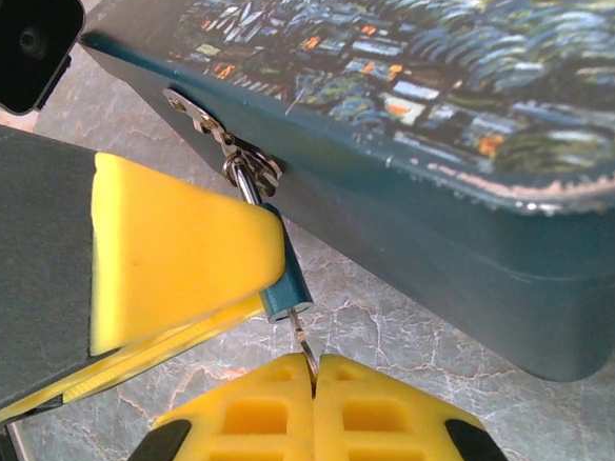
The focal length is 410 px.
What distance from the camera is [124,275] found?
69 mm

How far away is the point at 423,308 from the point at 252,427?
10.0cm

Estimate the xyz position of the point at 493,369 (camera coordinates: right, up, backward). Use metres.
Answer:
(0.063, -0.047, -0.138)

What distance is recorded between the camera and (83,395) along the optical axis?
0.108 metres

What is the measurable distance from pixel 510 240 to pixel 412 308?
0.374ft

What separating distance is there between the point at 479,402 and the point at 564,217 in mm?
116

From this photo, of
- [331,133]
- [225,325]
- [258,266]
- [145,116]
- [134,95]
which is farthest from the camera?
[134,95]

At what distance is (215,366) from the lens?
0.748 feet

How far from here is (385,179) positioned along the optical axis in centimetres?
6.3

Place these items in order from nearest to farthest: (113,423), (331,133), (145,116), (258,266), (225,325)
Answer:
(331,133) → (258,266) → (225,325) → (113,423) → (145,116)

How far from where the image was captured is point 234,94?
0.264 feet

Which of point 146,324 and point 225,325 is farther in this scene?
point 225,325

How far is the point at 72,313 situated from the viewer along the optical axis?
0.219ft

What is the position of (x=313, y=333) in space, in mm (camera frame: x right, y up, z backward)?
(3, -47, -190)

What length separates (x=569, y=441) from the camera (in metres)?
0.122

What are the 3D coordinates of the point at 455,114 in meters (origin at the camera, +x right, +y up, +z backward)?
(0.020, 0.016, -0.056)

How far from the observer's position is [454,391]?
0.476 feet

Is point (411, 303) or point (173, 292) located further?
point (411, 303)

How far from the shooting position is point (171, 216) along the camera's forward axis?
75 millimetres

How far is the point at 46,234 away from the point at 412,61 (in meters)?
0.066

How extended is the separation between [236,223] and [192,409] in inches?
1.36

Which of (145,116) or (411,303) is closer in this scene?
(411,303)
